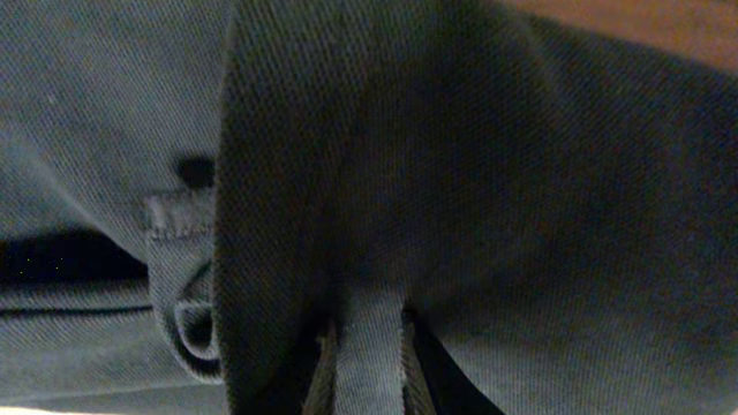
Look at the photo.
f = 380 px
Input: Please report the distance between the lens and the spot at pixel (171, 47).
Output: 0.082 m
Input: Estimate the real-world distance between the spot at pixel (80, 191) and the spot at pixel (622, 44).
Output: 0.139 m
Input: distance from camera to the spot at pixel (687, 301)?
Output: 0.108 m
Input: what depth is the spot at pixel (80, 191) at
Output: 0.092 m
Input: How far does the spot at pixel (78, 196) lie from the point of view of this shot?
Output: 0.092 m
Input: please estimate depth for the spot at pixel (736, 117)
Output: 0.096 m
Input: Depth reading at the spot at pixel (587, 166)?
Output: 0.094 m
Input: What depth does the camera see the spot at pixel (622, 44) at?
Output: 0.091 m
